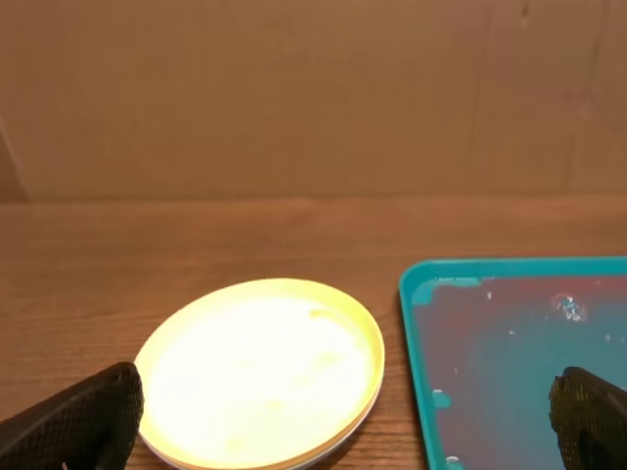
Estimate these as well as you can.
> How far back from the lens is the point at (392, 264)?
46.2 cm
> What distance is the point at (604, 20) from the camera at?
48.9 cm
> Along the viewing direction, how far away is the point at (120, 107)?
60.2 cm
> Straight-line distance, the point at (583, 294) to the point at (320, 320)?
25.6 cm
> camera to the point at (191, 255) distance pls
50.7 cm
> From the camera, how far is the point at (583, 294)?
38.7 cm
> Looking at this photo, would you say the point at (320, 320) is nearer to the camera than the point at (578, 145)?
Yes
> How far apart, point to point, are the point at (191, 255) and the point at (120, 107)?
25.0 cm
